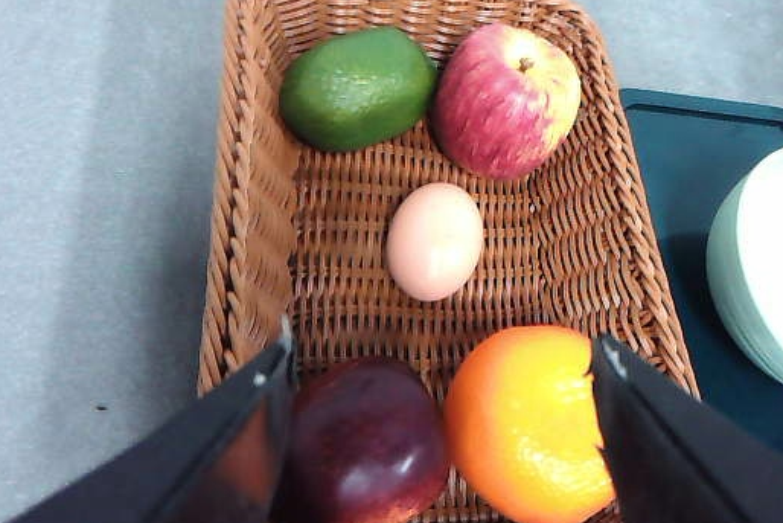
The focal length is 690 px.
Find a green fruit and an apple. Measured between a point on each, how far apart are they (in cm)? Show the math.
Green fruit: at (351, 93), depth ≈ 31.6 cm
Apple: at (508, 99), depth ≈ 32.2 cm
Difference across the image ≈ 7.2 cm
Depth difference = 32.2 - 31.6 = 0.6 cm
Total distance = √(difference across the image² + depth difference²) = √(7.2² + 0.6²) = 7.2 cm
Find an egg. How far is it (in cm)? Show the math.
Position in the image: (436, 234)
Edge pixels: (408, 294), (461, 188)
Span in pixels = √((461 - 408)² + (294 - 188)²) = 119 px
Physical span ≈ 5.6 cm
Depth = focal length × physical span / span in pixels = 690 × 5.6 / 119 = 32.5 cm
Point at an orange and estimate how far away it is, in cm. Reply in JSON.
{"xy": [520, 417], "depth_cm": 26.0}
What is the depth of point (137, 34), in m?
0.368
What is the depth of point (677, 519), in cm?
9.1
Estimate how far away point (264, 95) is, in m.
0.316
